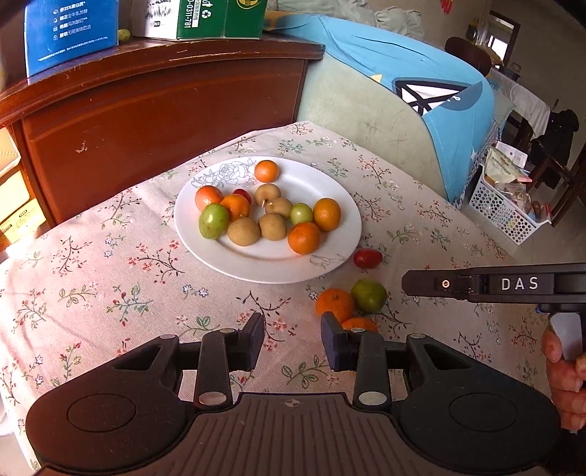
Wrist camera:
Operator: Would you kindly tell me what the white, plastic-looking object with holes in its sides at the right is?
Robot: It is a basket.
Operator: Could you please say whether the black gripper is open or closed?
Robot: It is open.
Operator: Would the red tomato at (367, 258) be more than 0.35 metres from the camera in this shot?
Robot: no
Operator: the depth at the white basket at (502, 209)? Roughly is fine.
Robot: 0.96 metres, roughly.
Operator: How far from the camera would you say the green fruit at (369, 295) is? Roughly is fine.
Robot: 0.23 metres.
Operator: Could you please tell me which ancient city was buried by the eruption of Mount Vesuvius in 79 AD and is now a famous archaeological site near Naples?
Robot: The city was Pompeii.
Operator: How much distance separates the camera from the blue cover at (421, 84)? Roughly is fine.
Robot: 0.31 metres or so.
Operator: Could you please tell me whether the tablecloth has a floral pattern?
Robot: Yes, it does.
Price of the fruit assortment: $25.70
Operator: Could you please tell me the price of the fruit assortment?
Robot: $25.70
